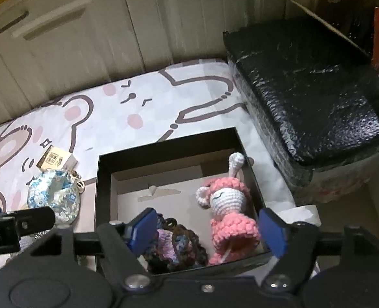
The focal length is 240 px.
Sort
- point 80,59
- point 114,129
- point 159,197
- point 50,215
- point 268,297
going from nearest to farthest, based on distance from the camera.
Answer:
point 268,297
point 50,215
point 159,197
point 114,129
point 80,59

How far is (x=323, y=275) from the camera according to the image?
0.052 meters

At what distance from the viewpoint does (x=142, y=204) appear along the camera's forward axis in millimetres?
351

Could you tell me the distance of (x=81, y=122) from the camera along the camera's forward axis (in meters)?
0.489

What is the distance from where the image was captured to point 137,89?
519mm

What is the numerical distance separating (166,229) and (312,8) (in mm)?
587

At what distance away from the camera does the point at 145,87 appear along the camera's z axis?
51.9 centimetres

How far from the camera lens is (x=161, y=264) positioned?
226mm

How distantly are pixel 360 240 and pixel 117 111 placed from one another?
19.29 inches

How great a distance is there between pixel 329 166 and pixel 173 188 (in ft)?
0.744

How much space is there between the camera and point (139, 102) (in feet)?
1.627

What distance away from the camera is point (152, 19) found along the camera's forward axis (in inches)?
18.31

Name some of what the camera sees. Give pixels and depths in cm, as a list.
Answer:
- pink knitted bunny doll (227, 203): 28.1 cm

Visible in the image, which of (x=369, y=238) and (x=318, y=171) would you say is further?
(x=318, y=171)

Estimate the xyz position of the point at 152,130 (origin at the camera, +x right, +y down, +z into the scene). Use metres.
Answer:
(-0.070, -0.043, 0.442)

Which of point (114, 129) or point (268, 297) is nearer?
point (268, 297)

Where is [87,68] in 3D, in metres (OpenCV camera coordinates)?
(-0.255, -0.207, 0.530)

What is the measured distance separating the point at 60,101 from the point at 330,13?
72.7 cm
